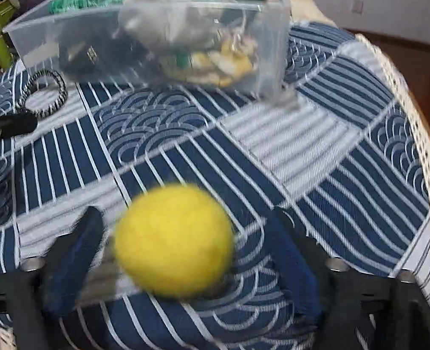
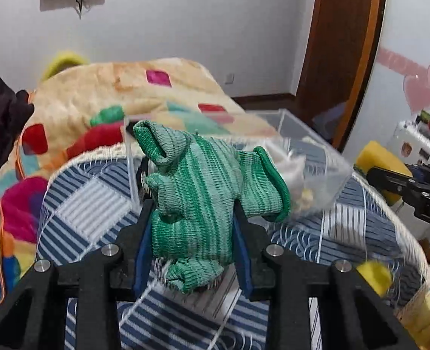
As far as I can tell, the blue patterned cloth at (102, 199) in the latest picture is 10.0 inches from the camera.
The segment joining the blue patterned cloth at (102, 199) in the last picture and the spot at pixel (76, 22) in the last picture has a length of 53.7 inches.
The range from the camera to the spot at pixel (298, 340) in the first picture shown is 3.7 inches.
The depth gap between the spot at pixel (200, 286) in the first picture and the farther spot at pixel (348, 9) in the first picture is 48.7 inches.
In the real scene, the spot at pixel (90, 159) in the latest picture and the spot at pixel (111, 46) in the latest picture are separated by 50.5 inches, point to point.
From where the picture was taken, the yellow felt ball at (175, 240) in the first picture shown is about 3.5 inches away.
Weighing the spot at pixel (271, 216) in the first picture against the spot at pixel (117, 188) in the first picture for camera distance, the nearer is the spot at pixel (271, 216) in the first picture.
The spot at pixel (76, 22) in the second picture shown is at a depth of 38.6 inches.
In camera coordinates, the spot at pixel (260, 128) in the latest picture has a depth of 14.7 inches.
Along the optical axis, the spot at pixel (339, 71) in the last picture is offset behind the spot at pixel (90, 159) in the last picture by 56.4 inches.
